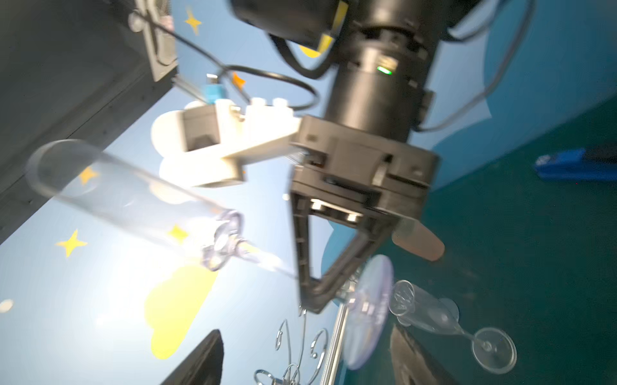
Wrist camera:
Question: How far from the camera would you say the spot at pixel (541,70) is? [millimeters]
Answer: Around 441 millimeters.

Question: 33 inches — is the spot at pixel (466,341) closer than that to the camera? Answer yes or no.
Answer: yes

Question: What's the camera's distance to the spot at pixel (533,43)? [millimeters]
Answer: Roughly 416 millimeters.

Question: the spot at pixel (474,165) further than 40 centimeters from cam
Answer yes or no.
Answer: yes

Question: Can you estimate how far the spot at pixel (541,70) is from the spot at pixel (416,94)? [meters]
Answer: It's about 0.584 meters.

